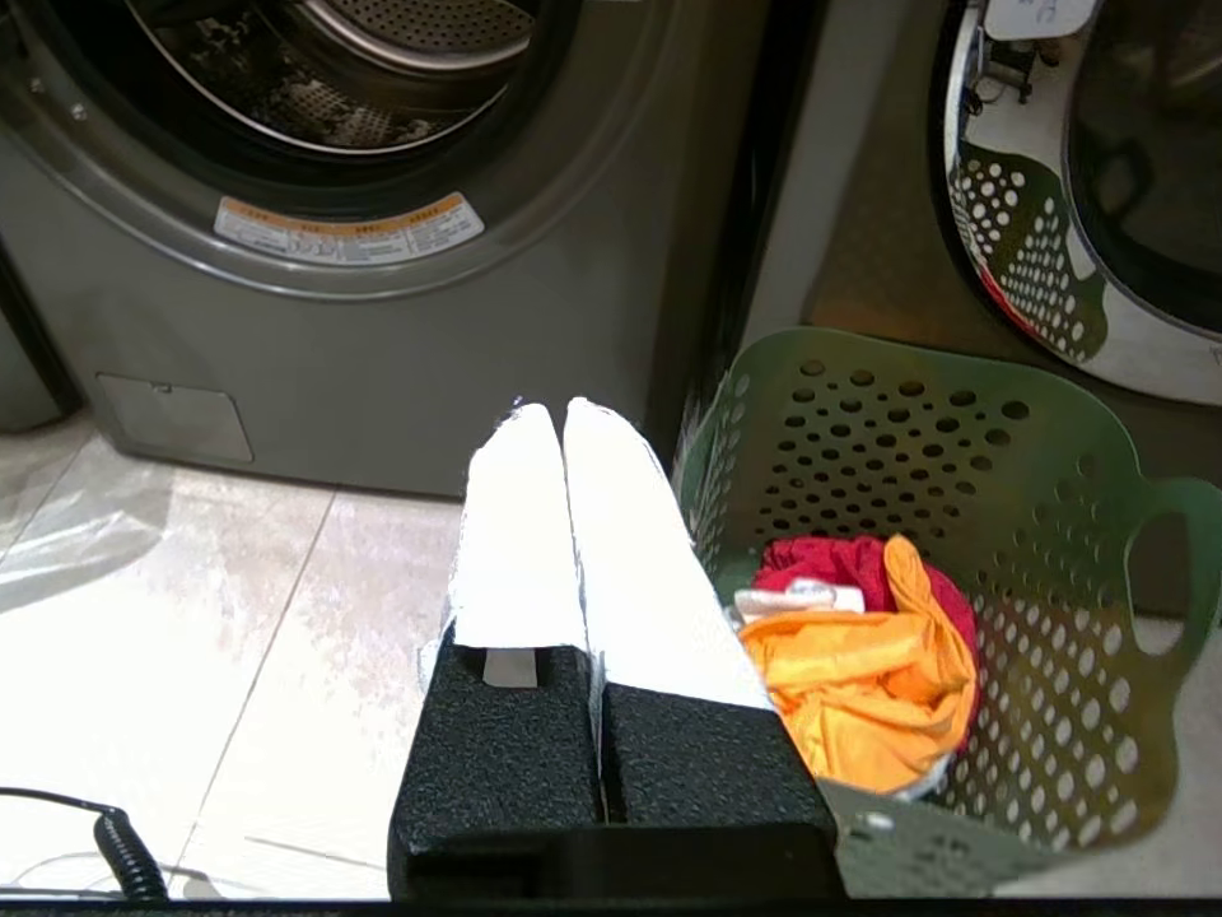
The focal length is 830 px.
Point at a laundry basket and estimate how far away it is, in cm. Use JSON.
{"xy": [871, 437], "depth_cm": 73.1}
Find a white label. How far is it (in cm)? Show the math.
Position in the image: (390, 240)
Endpoints: (215, 233), (484, 227)
Span in the image = √((484 - 215)² + (233 - 227)²) = 269 px
Actual span ≈ 25.7 cm
Distance = focal length · actual span / span in the image = 830 · 25.7 / 269 = 79.3 cm
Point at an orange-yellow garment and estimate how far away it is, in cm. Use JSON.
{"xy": [871, 673], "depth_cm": 64.2}
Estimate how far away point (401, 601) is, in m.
0.897
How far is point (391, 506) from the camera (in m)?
0.984
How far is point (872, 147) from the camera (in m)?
0.562
